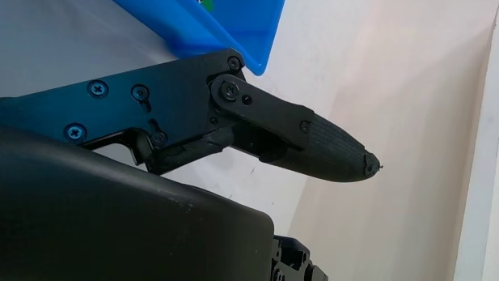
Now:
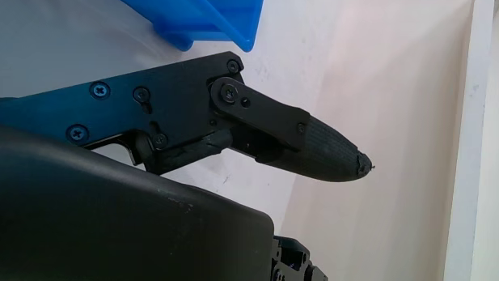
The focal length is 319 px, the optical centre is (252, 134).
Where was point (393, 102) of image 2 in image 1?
[404, 126]
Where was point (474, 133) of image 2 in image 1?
[487, 165]
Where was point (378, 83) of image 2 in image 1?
[391, 106]
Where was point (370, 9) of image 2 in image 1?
[386, 31]
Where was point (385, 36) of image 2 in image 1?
[400, 59]
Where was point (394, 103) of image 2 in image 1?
[405, 127]
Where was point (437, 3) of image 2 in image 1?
[454, 29]
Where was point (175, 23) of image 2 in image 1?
[188, 43]
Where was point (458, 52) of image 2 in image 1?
[474, 80]
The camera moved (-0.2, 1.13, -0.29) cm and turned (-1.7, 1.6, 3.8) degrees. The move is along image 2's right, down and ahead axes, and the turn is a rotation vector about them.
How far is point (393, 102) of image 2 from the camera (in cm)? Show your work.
Same point in image 1: (404, 126)
Lens distortion: small
Corrected for the turn = (404, 126) rotated by (1.7, -1.6, -3.8) degrees = (392, 107)
Parallax in y = 107 - 102 = 5 px, too small to triangulate
Estimated depth ~ 73.9 cm
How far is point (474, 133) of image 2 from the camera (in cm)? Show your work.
Same point in image 1: (487, 165)
Lens distortion: small
Corrected for the turn = (487, 165) rotated by (1.7, -1.6, -3.8) degrees = (474, 140)
Parallax in y = 140 - 133 = 7 px, too small to triangulate
Estimated depth ~ 53.3 cm
